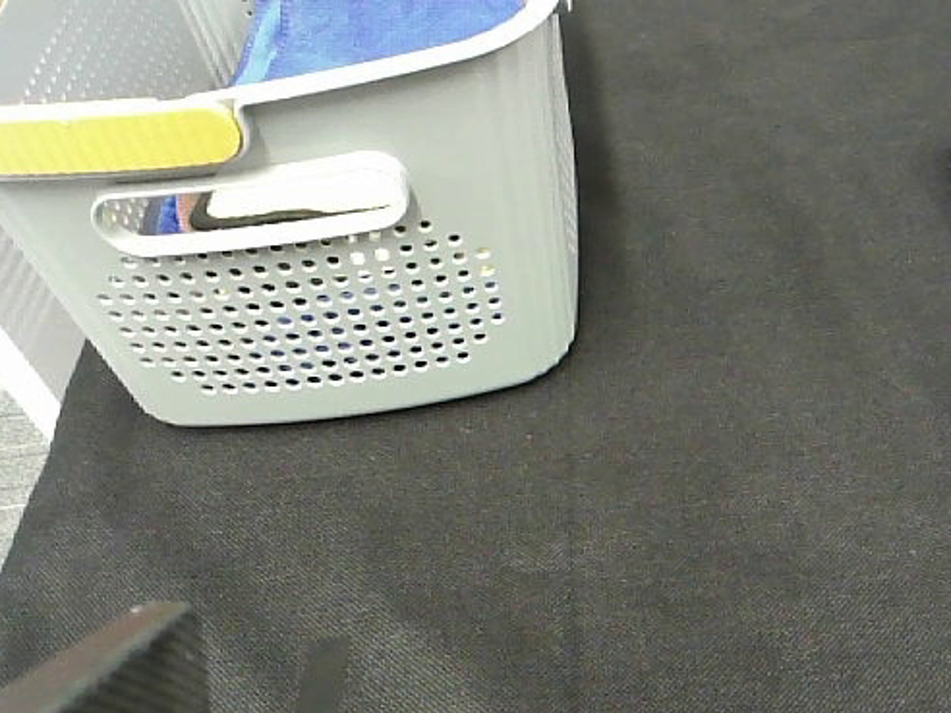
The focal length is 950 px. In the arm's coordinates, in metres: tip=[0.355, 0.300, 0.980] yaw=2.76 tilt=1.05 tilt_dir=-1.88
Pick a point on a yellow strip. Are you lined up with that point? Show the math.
Yellow strip: at (103, 142)
Spot straight below the gripper: below the image
Offset right in the image ≈ -0.173 m
Offset up in the image ≈ 0.228 m
Image right, in the arm's axes = (cos(yaw), sin(yaw)) = (cos(2.76), sin(2.76)) = (-0.928, 0.372)
Image up, in the arm's axes = (-sin(yaw), cos(yaw)) = (-0.372, -0.928)
Move = offset right · image right + offset up · image up = -0.173 · (-0.928, 0.372) + 0.228 · (-0.372, -0.928) = (0.076, -0.276) m
Goal = tip + move = (0.355, 0.300) + (0.076, -0.276) = (0.431, 0.024) m
Length of the move = √(0.076² + (-0.276)²) = 0.286 m
Lined up (within 0.02 m)? 0.286 ≥ 0.02, so no
